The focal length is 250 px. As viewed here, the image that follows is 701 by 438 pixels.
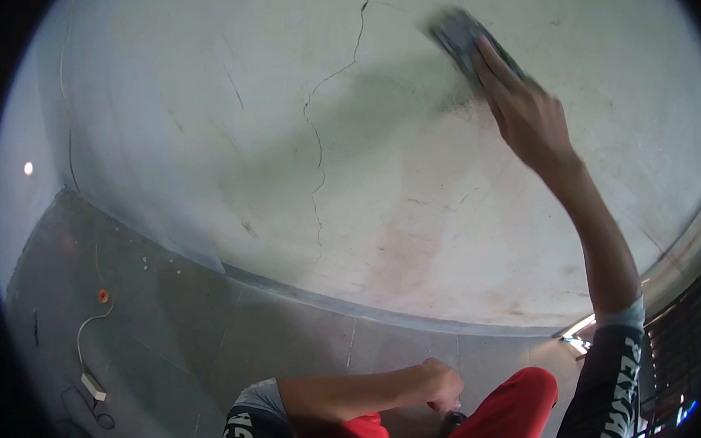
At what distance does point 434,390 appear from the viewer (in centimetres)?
25.3

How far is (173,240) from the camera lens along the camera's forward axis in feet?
2.201

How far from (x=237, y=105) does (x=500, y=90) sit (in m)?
0.366

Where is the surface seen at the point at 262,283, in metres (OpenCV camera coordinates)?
(-0.293, 0.211, 0.757)

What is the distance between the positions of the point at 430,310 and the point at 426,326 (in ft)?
0.417

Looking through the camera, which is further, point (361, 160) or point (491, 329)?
point (491, 329)

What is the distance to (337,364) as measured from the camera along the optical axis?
2.165ft

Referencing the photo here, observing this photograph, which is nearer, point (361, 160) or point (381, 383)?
point (381, 383)

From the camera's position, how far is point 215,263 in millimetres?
716

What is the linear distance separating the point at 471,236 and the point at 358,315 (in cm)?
49.2

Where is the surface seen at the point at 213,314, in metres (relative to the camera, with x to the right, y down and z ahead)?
(-0.457, 0.313, 0.676)

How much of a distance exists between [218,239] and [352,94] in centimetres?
53.4

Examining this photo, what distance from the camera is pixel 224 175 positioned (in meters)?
0.437

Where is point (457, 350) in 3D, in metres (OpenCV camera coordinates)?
(0.387, 0.492, 0.754)

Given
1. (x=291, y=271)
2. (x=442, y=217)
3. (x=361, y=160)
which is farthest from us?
(x=291, y=271)

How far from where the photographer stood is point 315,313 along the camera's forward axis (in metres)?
0.768

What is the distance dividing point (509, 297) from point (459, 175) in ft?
1.606

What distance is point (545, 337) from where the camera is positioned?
0.800 meters

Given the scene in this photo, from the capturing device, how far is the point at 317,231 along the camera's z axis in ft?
1.674

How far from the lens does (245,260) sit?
667 millimetres

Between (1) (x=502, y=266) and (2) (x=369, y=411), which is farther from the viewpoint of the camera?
(1) (x=502, y=266)

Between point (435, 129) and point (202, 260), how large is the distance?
0.780 m

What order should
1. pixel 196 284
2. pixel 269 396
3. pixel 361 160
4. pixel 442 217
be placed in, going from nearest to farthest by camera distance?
pixel 269 396
pixel 361 160
pixel 442 217
pixel 196 284
